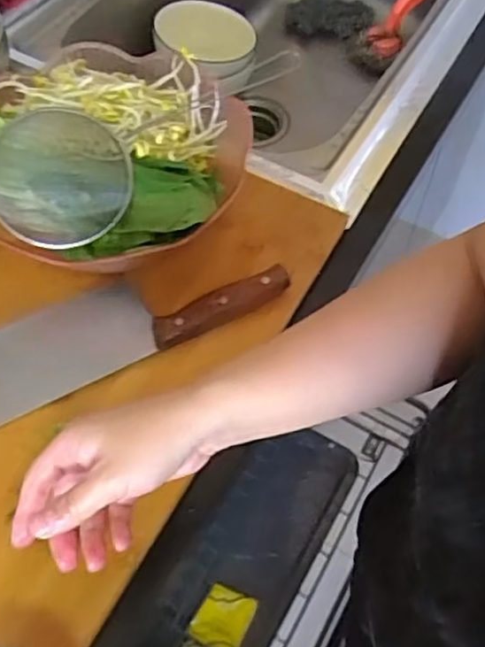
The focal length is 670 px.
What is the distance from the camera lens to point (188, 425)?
0.374m

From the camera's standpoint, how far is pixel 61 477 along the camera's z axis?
40.3 centimetres

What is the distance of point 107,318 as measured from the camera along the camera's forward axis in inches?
24.68

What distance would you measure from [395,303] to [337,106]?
0.782 metres

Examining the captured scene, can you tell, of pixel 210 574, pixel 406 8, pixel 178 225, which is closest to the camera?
pixel 178 225

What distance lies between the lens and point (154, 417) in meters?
0.378

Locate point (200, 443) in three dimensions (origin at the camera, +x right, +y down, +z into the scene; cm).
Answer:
(-2.3, 6.8, 38.5)

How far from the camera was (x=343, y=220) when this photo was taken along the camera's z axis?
64.2 cm

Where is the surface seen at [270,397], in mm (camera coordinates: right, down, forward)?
(16, 42, 384)

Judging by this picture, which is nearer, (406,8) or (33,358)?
(33,358)

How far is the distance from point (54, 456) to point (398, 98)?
1.826ft

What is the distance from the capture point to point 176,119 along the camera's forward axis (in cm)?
59.9

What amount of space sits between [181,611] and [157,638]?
0.036m

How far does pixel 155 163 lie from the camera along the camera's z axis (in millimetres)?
572

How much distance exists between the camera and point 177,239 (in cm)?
52.7

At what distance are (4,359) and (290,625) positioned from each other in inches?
16.07

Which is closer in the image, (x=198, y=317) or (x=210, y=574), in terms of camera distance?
(x=198, y=317)

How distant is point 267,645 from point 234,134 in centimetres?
54.0

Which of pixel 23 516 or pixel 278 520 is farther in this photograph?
pixel 278 520

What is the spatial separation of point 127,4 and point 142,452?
0.746 m

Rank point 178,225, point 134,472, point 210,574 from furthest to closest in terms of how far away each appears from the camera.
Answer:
point 210,574
point 178,225
point 134,472

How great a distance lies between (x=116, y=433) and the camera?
1.237 feet

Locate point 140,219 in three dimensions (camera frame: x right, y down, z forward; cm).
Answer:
(-8.3, -8.6, 55.4)
